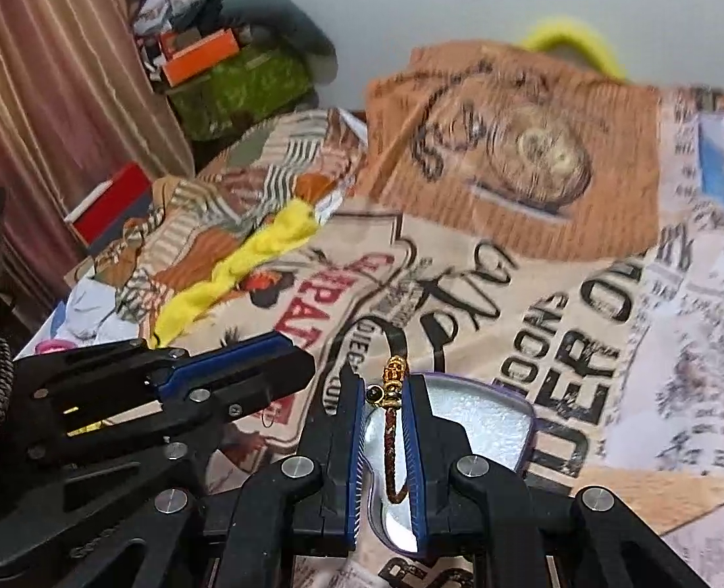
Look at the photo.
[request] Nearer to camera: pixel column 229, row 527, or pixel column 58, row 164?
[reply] Pixel column 229, row 527.
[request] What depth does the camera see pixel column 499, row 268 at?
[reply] ~37.5 cm.
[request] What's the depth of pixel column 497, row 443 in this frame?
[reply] ~18.6 cm.
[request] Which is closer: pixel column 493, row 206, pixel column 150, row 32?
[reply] Pixel column 493, row 206.
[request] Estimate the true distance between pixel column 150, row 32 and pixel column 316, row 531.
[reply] ~191.5 cm.
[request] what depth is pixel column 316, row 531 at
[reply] ~6.5 cm.
